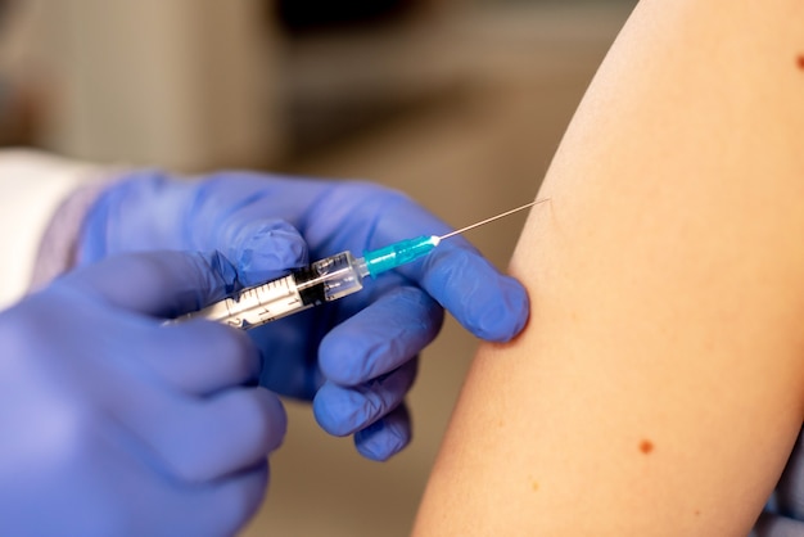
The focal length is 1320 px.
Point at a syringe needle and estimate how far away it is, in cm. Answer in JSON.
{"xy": [492, 219], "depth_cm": 31.9}
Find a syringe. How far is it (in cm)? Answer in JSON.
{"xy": [323, 281], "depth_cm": 31.3}
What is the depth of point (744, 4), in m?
0.293
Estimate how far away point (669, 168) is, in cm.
28.8
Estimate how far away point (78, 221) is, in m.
0.437
